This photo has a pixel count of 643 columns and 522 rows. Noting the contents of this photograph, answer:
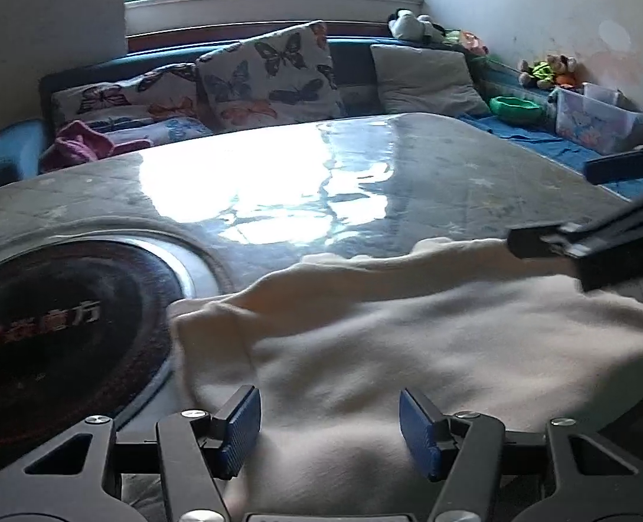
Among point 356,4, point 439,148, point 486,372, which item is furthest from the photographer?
point 356,4

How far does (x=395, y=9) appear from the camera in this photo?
263.6 cm

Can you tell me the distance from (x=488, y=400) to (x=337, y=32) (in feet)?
8.20

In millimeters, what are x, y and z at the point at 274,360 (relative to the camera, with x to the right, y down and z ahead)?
(-21, 43, 187)

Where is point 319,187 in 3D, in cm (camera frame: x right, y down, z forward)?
(-0.2, -6.8, 40.6)

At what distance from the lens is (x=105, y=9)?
1463 mm

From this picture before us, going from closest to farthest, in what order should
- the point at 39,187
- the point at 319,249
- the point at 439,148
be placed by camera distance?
the point at 319,249
the point at 39,187
the point at 439,148

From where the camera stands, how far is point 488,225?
13.77 inches

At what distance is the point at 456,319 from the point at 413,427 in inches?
4.13

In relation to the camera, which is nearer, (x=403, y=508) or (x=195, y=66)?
(x=403, y=508)

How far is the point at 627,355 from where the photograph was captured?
0.17 m

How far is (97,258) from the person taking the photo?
307 millimetres

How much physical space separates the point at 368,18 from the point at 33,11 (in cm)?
204.7

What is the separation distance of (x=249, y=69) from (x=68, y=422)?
68.56 inches

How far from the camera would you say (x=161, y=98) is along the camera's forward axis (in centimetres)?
155.2

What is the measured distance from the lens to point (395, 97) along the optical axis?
1991 mm

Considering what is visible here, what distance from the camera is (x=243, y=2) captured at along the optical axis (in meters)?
2.21

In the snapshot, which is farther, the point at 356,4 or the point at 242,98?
the point at 356,4

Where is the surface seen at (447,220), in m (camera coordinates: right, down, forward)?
(0.105, -0.034, 0.355)

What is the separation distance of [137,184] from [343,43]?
1.78 m

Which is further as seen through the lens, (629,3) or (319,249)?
(629,3)

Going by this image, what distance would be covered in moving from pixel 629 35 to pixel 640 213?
7.019 ft

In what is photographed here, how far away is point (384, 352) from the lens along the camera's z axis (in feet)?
0.62
